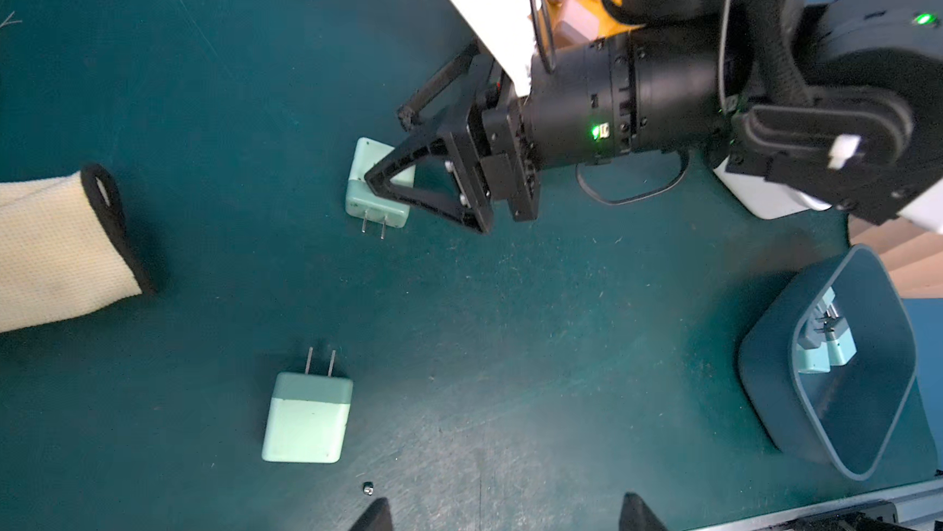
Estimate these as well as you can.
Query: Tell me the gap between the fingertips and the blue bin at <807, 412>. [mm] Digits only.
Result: 371
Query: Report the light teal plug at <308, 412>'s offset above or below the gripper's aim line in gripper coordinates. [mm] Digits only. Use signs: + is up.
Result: -65
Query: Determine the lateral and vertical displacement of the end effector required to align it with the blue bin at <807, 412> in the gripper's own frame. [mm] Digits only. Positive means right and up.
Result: 277, -162
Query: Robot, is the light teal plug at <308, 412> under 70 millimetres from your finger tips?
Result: no
